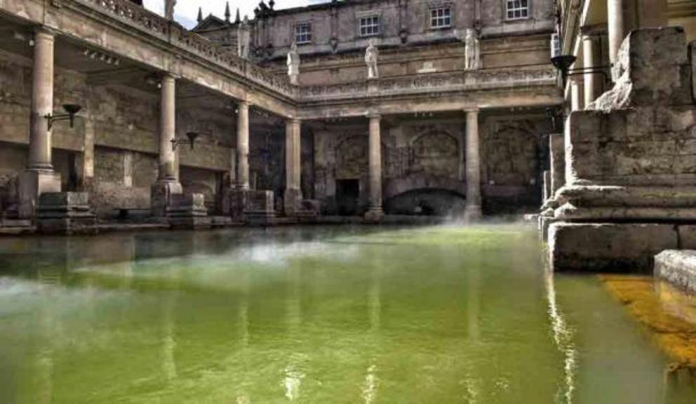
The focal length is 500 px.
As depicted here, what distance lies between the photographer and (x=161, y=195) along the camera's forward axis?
16500 mm

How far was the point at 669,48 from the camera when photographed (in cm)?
475

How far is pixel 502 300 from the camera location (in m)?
3.37

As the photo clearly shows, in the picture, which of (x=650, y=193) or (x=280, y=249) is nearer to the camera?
(x=650, y=193)

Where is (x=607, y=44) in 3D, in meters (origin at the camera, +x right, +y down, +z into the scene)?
(6.88, -4.18, 13.17)

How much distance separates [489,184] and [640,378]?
26464mm

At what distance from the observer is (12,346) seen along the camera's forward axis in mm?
2303

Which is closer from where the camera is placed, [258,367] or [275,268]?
[258,367]

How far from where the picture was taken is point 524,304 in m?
3.23

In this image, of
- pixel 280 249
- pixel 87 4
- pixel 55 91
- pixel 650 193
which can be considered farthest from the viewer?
pixel 55 91

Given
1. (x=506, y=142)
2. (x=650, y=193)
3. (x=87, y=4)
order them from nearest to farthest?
(x=650, y=193) → (x=87, y=4) → (x=506, y=142)

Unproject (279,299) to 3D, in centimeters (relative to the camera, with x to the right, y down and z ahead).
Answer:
(-48, 68, 346)

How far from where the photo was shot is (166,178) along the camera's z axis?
16.8 metres

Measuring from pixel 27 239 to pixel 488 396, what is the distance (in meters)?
10.8

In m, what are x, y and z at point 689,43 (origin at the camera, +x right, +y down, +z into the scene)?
(3.29, -1.52, 4.78)

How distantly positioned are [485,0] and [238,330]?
30263 millimetres

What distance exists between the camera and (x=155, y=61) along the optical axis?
53.6ft

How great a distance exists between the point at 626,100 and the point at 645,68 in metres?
0.34

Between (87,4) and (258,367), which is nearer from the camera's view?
(258,367)

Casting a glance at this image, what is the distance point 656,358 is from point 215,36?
36.0m

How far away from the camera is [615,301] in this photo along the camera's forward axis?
10.6 ft

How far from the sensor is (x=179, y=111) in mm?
23766

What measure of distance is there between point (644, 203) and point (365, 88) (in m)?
21.7
